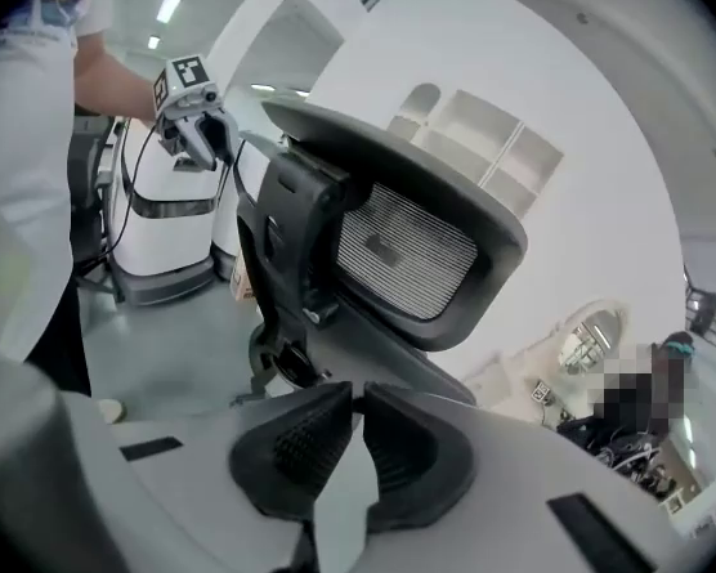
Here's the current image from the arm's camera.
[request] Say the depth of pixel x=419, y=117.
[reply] 0.883 m
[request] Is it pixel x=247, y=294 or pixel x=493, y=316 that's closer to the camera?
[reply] pixel x=493, y=316
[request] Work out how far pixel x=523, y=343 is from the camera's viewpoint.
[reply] 1.062 m
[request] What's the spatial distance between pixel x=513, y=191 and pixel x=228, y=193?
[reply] 1.732 m
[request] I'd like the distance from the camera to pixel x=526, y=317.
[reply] 1.022 m
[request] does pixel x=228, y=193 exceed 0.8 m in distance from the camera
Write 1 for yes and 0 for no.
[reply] 1
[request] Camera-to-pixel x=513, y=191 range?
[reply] 0.850 m
